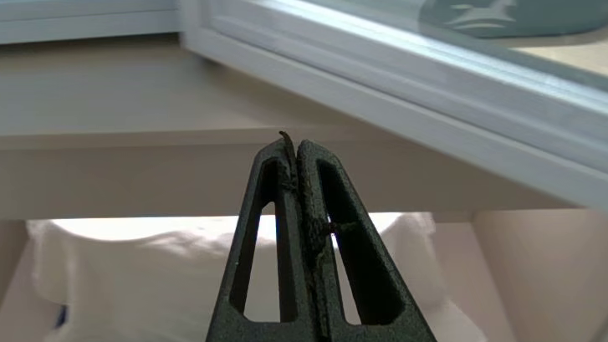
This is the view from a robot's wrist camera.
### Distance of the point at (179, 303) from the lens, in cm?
71.5 centimeters

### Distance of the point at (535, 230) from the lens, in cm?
80.1 centimeters

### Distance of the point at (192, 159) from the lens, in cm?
42.2 centimeters

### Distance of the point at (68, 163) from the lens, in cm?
41.7 centimeters

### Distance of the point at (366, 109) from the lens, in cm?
36.8 centimeters

